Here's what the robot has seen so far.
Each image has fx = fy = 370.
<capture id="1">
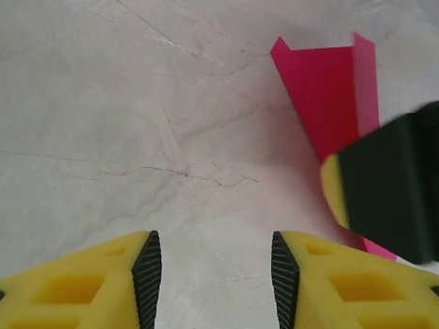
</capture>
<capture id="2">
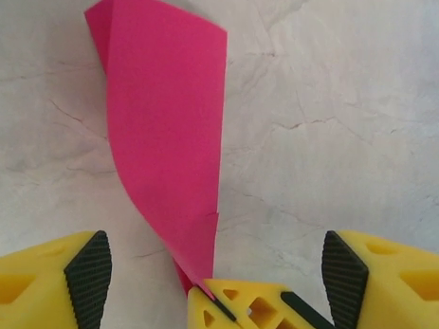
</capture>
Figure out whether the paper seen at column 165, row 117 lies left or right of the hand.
left

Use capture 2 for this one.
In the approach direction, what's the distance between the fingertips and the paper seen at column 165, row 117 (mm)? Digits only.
103

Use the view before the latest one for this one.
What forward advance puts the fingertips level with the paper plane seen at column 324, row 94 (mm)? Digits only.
180

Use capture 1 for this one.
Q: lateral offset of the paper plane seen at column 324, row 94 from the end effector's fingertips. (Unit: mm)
right by 81

